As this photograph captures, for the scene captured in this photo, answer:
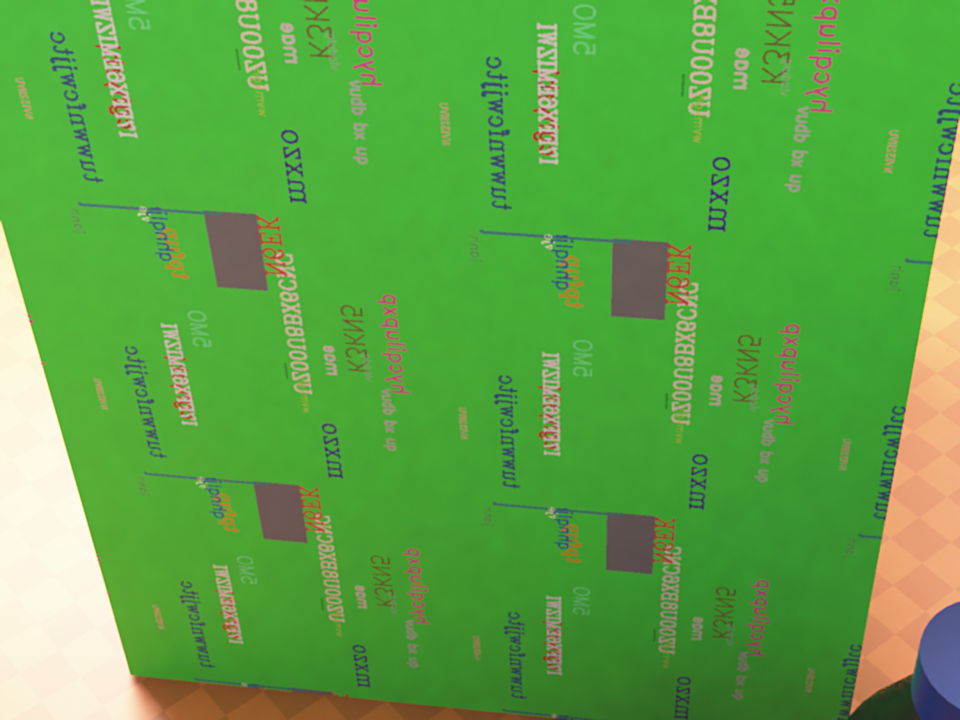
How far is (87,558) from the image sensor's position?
58.0 cm

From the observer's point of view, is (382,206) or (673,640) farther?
(673,640)

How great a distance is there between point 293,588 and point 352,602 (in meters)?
0.016

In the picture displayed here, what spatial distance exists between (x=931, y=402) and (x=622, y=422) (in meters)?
0.209

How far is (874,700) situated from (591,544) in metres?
0.095

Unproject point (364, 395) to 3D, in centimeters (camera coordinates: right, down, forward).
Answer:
(-2.8, 0.9, 44.7)

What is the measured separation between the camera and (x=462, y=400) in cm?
44.3

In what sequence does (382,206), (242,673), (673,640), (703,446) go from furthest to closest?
(242,673) → (673,640) → (703,446) → (382,206)

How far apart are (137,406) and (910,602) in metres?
0.242

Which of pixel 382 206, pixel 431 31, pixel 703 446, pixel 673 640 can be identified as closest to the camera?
pixel 431 31

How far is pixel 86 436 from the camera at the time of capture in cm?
47.3

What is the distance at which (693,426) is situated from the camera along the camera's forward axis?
438mm

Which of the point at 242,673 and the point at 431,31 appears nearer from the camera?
the point at 431,31

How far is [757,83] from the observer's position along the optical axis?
0.366 meters

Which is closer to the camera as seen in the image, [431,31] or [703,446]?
[431,31]

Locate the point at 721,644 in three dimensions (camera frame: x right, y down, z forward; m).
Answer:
(0.064, 0.076, 0.496)

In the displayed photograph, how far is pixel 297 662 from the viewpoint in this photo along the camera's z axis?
0.530 meters

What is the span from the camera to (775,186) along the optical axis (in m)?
0.384

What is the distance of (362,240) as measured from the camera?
1.349ft

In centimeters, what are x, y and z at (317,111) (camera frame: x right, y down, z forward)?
(-3.4, -5.2, 38.7)

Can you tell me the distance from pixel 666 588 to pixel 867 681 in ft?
0.297

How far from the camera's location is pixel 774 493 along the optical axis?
451mm

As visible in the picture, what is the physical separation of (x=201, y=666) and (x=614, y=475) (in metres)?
0.154
